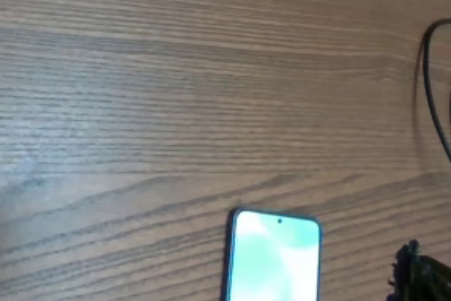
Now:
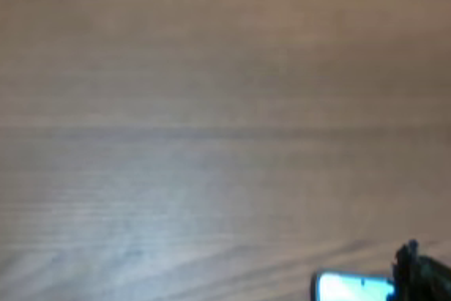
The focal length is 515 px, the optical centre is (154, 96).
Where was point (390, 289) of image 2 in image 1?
[305, 226]
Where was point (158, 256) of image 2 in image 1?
[63, 185]
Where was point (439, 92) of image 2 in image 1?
[377, 23]
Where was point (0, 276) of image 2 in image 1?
out of view
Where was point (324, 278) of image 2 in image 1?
[242, 215]
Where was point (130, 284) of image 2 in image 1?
[28, 217]
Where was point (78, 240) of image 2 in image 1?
out of view
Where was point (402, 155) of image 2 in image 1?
[334, 87]
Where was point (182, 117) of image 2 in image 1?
[103, 24]
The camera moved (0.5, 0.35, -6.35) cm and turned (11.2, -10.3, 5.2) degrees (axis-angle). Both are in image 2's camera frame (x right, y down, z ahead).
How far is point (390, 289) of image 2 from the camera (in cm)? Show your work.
In image 1: (305, 226)
Lens distortion: small
Without the rotation = (305, 226) rotated by (-11.2, 10.3, -5.2) degrees = (447, 334)
Disparity in x = 447 − 390 = 57 px
Pixels from centre = 447 − 154 = 293 px
Depth = (focal length × move right − pixels from centre × move ahead) ÷ disparity = (515 × 0.5 − 293 × (-6.35)) ÷ 57 = (257.5 − (-1860.55)) ÷ 57 = 2118.05 ÷ 57 = 37.2 cm
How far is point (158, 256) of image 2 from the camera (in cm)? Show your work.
In image 1: (63, 185)
Lens distortion: small
Without the rotation = (63, 185) rotated by (-11.2, 10.3, -5.2) degrees = (168, 296)
Disparity in y = 296 − 256 = 40 px
Pixels from centre = 296 − 96 = 200 px
Depth = (focal length × move down − pixels from centre × move ahead) ÷ disparity = (515 × 0.35 − 200 × (-6.35)) ÷ 40 = (180.25 − (-1270)) ÷ 40 = 1450.25 ÷ 40 = 36.3 cm
